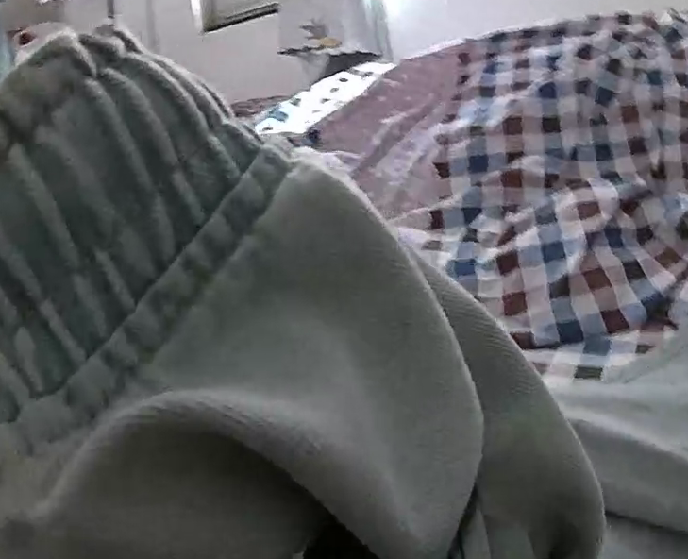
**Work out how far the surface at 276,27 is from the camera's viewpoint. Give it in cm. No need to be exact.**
It's roughly 138 centimetres from the lens.

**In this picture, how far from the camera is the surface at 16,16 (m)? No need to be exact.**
It's roughly 1.54 metres from the lens.

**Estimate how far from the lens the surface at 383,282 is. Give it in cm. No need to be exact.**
It's about 10 centimetres away.

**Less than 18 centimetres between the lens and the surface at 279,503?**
yep

